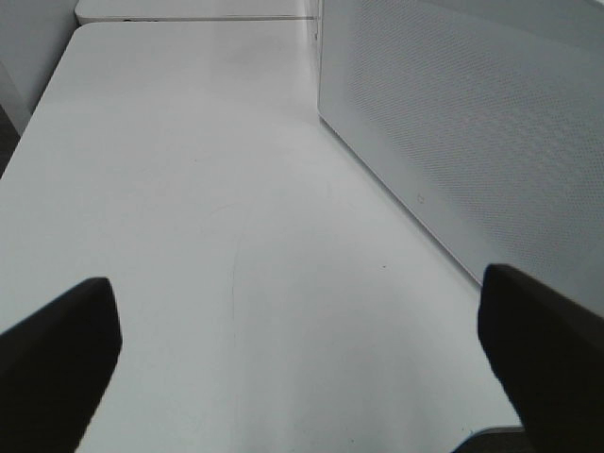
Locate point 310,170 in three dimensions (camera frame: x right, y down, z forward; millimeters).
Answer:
(10, -38, 495)

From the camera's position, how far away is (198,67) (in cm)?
61.9

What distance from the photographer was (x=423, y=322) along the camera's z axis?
1.251 ft

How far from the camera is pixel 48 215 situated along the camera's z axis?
45.4 cm

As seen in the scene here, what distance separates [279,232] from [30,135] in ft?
1.044

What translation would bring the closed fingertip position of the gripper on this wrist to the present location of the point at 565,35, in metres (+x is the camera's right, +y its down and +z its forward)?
(0.141, -0.122, 0.129)

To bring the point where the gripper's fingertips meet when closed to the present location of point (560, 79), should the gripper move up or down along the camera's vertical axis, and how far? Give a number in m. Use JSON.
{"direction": "up", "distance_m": 0.102}

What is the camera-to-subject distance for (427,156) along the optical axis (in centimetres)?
39.3

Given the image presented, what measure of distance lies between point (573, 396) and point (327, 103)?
17.86 inches

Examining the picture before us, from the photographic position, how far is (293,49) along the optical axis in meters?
0.646

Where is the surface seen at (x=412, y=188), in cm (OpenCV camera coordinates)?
(10.5, -1.6, 43.3)

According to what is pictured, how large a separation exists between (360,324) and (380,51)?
22.8 cm

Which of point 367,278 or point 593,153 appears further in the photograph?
point 367,278

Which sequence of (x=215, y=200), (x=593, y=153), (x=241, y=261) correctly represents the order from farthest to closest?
(x=215, y=200) > (x=241, y=261) > (x=593, y=153)

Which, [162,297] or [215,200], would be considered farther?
[215,200]

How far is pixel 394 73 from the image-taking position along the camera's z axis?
390 mm

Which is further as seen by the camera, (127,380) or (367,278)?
(367,278)

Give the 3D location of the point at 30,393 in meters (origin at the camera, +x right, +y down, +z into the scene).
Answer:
(-0.048, 0.033, 0.084)

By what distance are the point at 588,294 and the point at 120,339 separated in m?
0.290

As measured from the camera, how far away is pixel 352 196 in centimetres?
47.0

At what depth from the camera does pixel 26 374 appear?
0.083 meters

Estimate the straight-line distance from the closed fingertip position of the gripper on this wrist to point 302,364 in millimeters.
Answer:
254

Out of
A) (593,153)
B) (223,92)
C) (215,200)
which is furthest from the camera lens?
(223,92)

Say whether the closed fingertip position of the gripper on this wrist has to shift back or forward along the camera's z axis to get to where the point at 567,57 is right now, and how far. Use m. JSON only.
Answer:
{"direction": "forward", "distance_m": 0.133}

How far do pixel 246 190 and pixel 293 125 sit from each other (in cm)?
11.3

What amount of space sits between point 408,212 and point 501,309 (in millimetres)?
351

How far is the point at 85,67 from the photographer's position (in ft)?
2.028
